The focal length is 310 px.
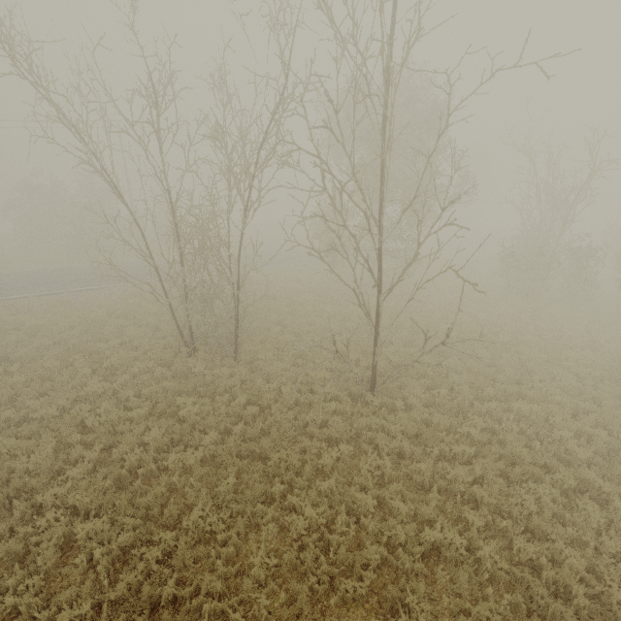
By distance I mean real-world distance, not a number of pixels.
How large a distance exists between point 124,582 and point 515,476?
8.99m

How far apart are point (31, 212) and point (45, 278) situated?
559 inches

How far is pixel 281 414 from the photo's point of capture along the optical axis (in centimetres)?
941

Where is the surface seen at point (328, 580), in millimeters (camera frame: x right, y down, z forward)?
(347, 5225, 6004)

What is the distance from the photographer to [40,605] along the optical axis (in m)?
5.38

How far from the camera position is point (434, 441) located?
30.1ft

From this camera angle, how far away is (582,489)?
801 cm

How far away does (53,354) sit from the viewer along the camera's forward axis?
12.3 meters

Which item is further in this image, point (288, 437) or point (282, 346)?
point (282, 346)

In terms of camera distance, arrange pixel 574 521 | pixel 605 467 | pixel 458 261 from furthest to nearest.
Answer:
pixel 458 261
pixel 605 467
pixel 574 521

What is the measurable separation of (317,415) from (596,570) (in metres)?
6.67

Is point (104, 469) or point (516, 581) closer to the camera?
point (516, 581)

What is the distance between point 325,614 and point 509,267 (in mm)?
22027

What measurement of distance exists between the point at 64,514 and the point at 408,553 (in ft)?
24.6

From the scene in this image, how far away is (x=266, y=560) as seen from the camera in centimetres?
586

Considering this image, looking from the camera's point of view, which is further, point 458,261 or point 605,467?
point 458,261

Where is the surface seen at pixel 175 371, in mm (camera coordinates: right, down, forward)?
(-5020, 2249, 11516)

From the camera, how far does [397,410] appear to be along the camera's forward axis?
10523 millimetres

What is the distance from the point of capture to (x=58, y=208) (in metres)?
31.4

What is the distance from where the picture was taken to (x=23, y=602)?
5.28 m

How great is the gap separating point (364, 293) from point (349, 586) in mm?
16914

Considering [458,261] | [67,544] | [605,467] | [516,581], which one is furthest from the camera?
[458,261]
